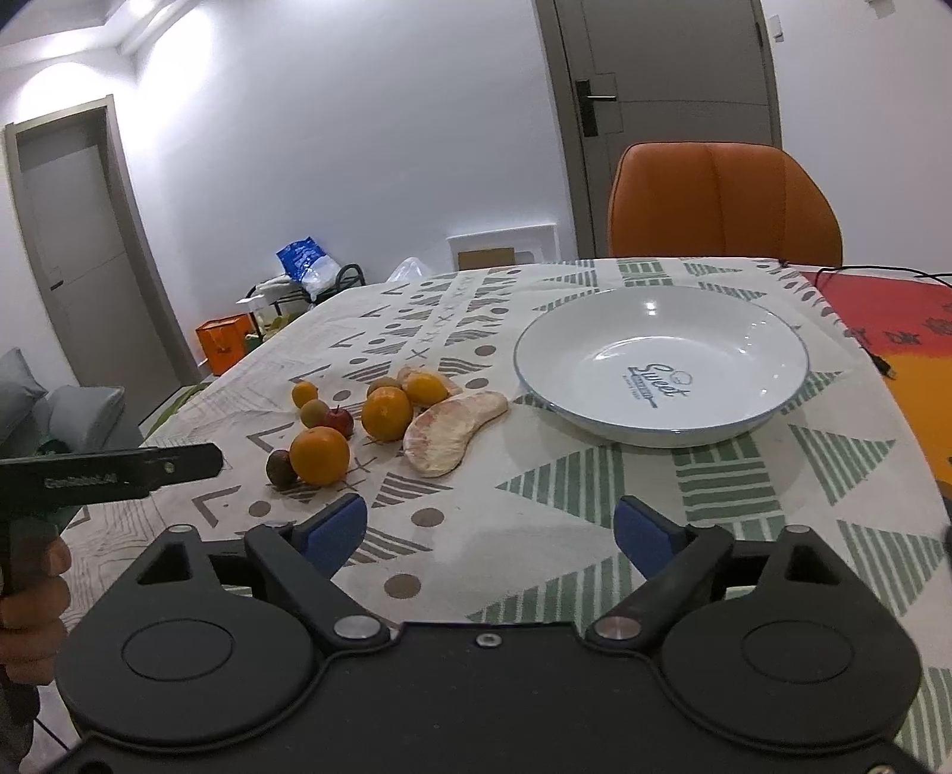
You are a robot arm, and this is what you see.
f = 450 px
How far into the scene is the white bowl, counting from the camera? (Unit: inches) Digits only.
13
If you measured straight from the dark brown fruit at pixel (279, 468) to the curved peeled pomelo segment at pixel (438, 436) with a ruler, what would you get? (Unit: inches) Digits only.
5
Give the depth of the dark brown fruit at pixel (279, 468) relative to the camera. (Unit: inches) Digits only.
11
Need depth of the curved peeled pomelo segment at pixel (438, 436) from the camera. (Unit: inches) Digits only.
11
